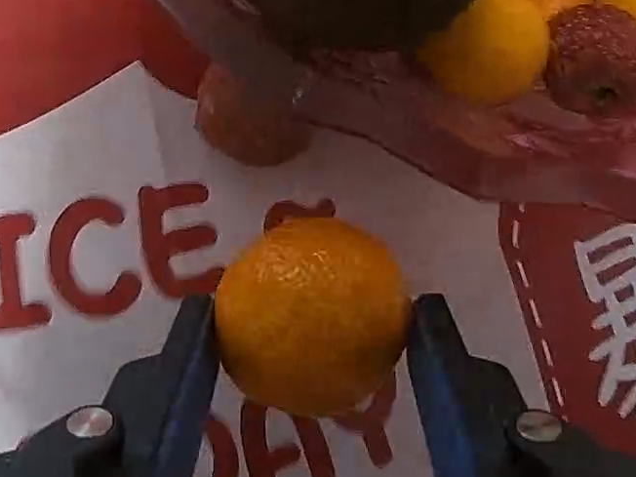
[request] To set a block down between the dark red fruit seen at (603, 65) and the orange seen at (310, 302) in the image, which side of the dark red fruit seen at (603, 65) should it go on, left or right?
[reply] Left.
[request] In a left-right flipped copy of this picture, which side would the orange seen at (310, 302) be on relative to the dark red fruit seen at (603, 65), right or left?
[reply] Right.
